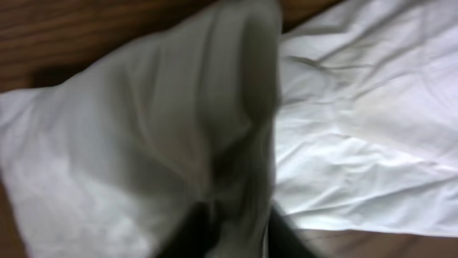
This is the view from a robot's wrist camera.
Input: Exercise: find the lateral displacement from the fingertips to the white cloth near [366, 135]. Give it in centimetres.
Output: My estimate is 11.7 cm right.
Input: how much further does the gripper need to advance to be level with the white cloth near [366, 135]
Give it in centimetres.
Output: 10.4 cm more.
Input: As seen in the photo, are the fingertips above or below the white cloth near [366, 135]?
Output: The fingertips appear below the white cloth near [366, 135] in the photo.
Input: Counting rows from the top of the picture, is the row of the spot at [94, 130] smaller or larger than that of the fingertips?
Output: The row number is smaller for the spot at [94, 130].
